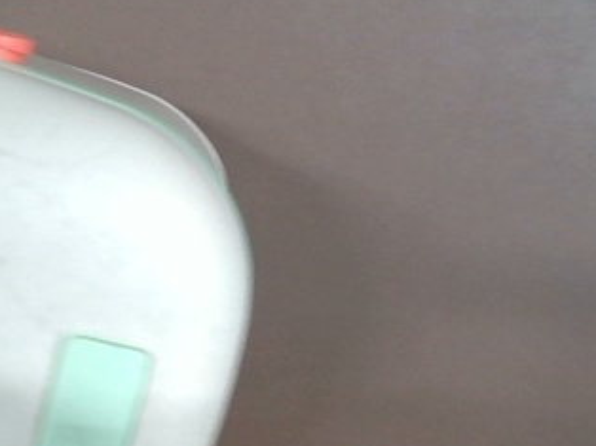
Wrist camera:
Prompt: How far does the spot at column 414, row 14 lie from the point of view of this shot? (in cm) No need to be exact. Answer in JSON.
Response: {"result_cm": 37}

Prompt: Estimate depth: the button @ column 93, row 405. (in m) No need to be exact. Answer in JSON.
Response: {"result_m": 0.20}

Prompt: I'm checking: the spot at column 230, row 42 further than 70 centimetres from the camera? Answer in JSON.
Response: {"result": false}

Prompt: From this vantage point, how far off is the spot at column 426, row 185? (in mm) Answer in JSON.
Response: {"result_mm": 387}

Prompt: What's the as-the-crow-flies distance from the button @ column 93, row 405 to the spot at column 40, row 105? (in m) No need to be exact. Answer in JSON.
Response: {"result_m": 0.08}

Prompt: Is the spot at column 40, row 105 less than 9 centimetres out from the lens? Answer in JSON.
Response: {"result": false}

